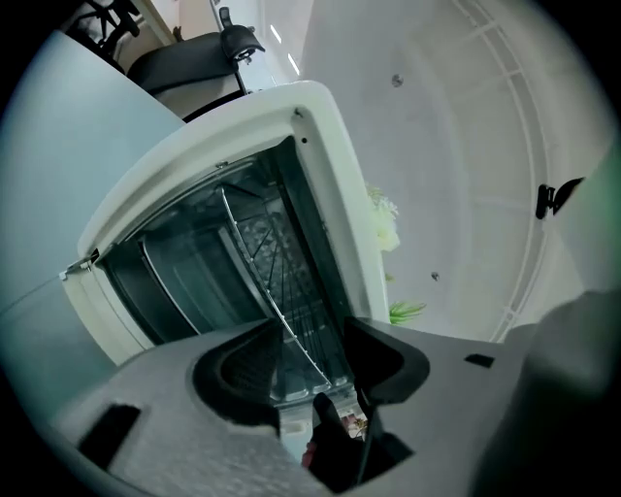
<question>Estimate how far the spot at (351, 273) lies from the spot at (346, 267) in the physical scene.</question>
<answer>0.5 centimetres</answer>
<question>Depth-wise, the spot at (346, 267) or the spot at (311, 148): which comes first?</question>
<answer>the spot at (311, 148)</answer>
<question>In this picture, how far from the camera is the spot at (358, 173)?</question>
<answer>7.0 centimetres</answer>
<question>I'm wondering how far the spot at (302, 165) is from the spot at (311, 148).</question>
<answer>1.2 centimetres</answer>
